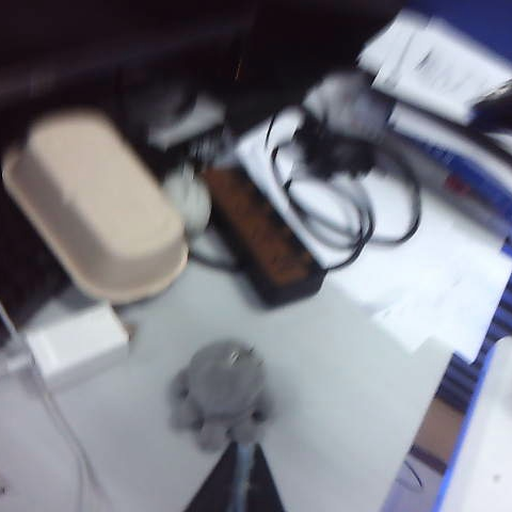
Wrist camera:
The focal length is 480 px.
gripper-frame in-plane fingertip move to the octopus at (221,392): 0.047 meters to the left; 0.194 meters down
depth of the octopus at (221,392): 0.376 meters
